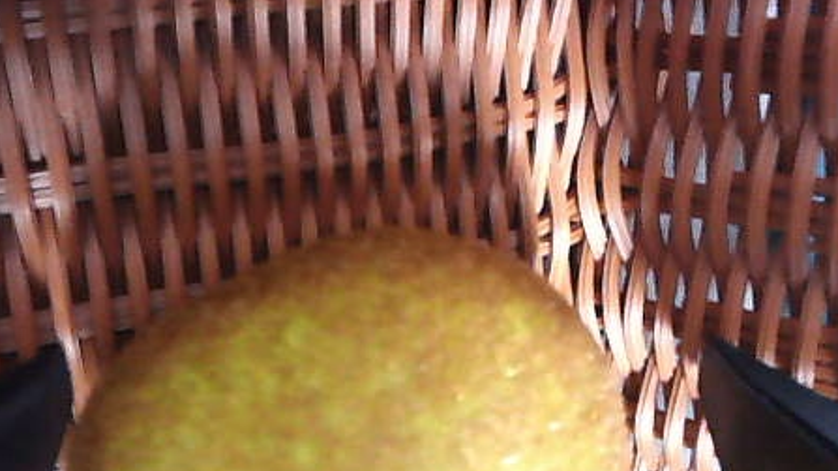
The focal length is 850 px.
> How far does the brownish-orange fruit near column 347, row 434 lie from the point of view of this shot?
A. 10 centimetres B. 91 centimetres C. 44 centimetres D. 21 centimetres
A
